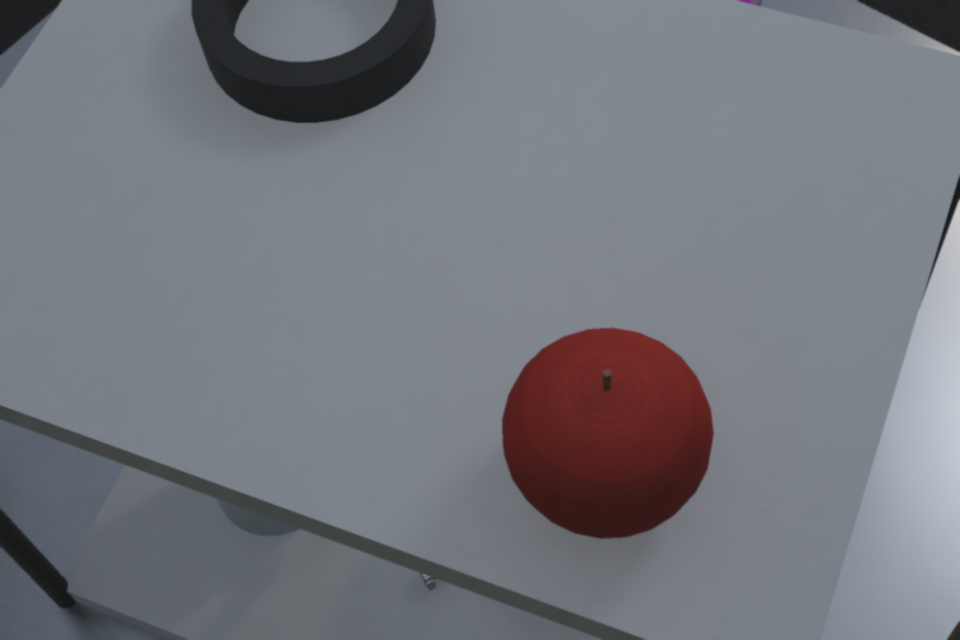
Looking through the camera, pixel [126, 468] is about 34 in away.
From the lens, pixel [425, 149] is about 24 in away.
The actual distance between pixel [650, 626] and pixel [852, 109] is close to 9 in.
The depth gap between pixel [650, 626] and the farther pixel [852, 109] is 4 in.
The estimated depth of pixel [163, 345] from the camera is 22 in.
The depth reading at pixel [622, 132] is 24 in.
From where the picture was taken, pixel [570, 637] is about 31 in away.
